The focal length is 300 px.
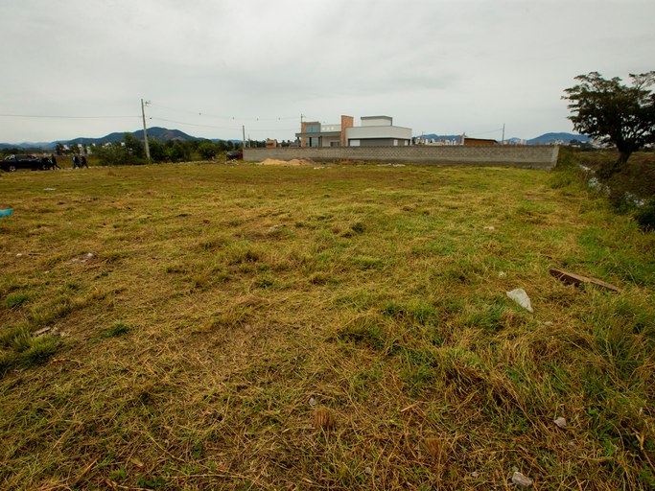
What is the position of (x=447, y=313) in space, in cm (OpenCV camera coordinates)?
(110, 62, 279)

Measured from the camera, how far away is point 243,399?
5.99 ft

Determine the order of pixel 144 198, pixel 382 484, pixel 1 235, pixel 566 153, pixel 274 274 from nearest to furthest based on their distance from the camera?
pixel 382 484, pixel 274 274, pixel 1 235, pixel 144 198, pixel 566 153

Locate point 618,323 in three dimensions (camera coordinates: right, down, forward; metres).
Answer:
(2.26, 0.61, 2.38)

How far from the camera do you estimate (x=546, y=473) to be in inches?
57.3

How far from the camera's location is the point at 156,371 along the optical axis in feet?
6.72

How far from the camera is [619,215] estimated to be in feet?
22.4

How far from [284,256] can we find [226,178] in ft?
42.9

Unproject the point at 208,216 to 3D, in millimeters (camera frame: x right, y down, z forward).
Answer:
(-2729, -671, 6797)

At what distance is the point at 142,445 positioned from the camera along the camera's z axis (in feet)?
5.06

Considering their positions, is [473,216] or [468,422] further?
[473,216]

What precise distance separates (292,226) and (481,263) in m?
3.31

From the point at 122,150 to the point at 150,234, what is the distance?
33.9 metres

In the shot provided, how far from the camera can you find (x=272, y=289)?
3.29 meters

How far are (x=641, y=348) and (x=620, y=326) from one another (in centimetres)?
22

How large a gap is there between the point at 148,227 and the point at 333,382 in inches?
208

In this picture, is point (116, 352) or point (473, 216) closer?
point (116, 352)

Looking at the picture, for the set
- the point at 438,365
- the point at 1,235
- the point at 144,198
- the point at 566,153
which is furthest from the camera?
the point at 566,153

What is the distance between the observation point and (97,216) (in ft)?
22.1

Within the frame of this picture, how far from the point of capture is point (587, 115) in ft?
70.1

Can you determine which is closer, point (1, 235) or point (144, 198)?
point (1, 235)

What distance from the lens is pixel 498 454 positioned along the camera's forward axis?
1533 millimetres

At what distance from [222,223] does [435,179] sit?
11.2 metres
